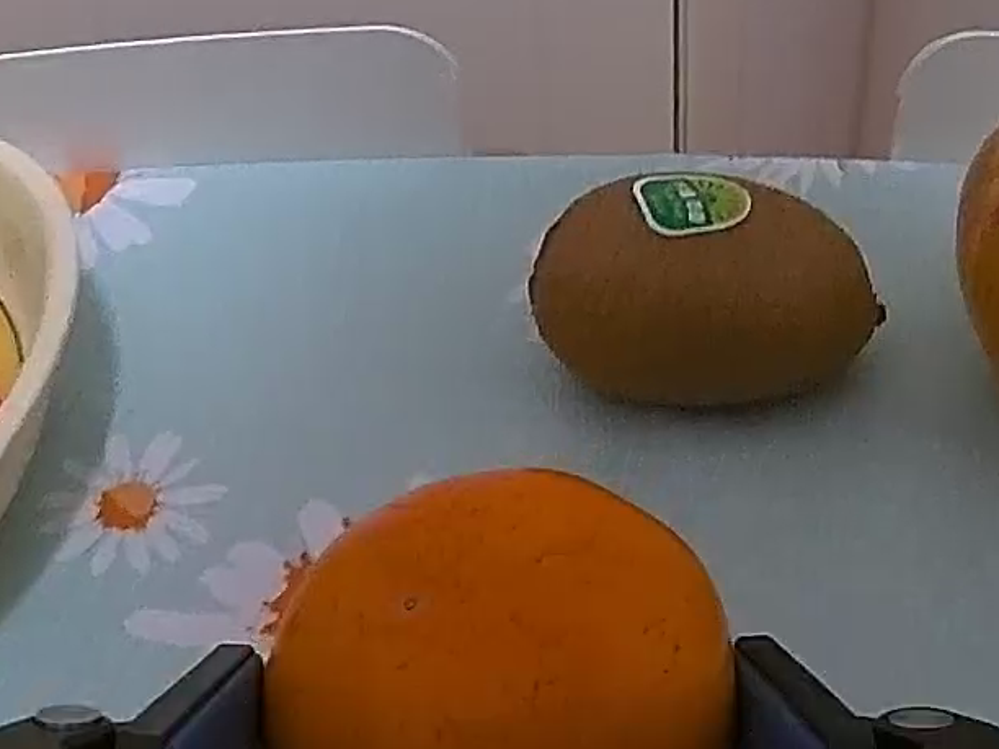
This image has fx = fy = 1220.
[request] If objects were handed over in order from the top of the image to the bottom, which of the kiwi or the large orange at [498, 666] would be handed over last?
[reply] the large orange
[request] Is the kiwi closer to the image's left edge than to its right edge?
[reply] no
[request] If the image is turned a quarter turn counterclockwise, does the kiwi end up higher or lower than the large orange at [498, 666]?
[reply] higher
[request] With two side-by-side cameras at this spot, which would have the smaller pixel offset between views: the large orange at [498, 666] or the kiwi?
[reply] the kiwi
